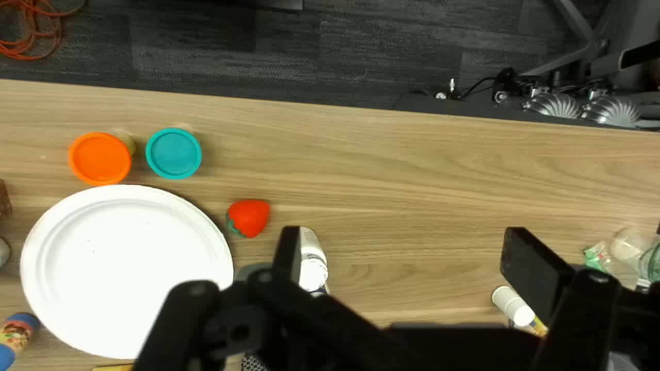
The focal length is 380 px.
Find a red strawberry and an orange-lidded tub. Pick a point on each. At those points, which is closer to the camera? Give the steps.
Red strawberry: at (248, 218), depth ≈ 41.6 cm
Orange-lidded tub: at (100, 157), depth ≈ 35.7 cm
Compare the depths: 35.7 < 41.6
Answer: orange-lidded tub
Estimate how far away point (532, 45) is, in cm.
161.0
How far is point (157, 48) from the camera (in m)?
1.332
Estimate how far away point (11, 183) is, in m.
0.392
